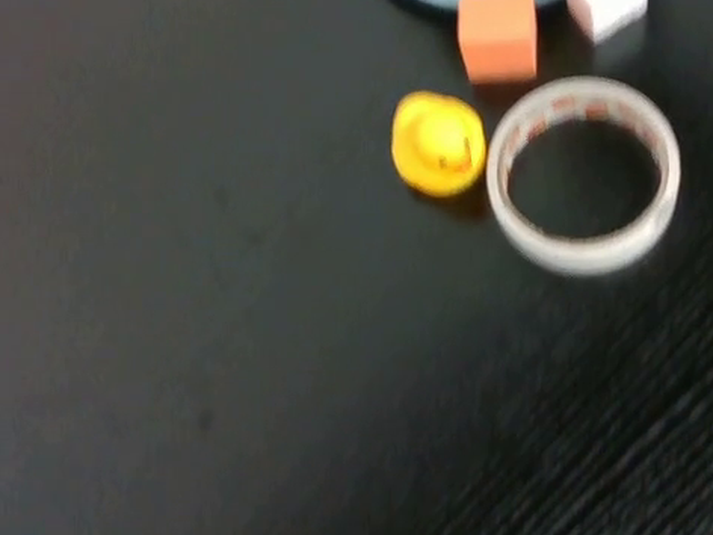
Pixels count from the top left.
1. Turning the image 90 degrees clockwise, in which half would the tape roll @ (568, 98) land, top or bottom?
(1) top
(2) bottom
(2)
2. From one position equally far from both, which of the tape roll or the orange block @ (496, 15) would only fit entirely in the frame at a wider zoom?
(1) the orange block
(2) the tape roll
(2)
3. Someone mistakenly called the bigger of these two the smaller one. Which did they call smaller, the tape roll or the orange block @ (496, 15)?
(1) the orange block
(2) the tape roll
(2)
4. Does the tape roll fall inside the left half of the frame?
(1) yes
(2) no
(2)
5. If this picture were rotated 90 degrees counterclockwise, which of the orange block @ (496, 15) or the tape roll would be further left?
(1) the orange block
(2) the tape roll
(1)
